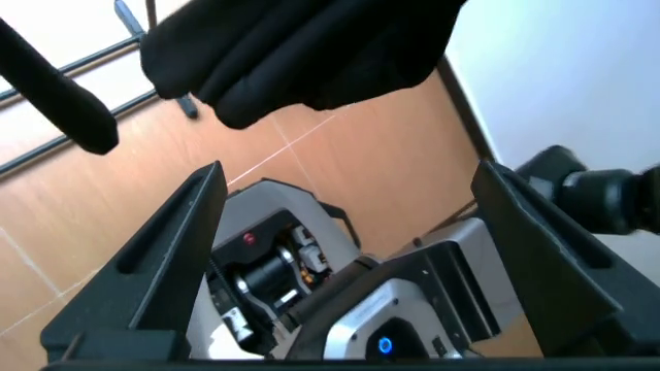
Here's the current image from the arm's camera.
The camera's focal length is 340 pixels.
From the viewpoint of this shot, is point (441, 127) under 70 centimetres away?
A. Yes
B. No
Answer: B. No
